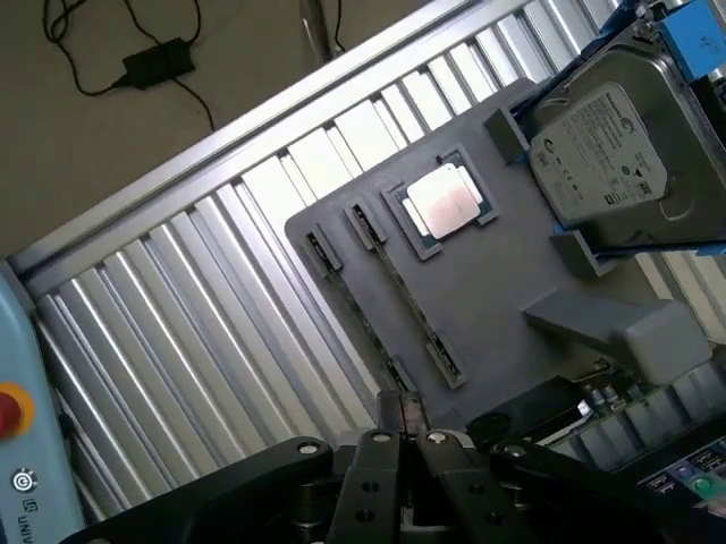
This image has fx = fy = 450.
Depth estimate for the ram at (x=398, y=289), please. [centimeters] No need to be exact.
32 centimeters
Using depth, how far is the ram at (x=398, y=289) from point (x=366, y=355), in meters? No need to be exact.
0.05 meters
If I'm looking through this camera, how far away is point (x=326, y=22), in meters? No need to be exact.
0.64 meters
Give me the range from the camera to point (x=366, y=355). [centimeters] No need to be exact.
33 centimeters
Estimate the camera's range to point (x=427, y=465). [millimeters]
98 millimeters
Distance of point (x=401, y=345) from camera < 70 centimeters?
yes
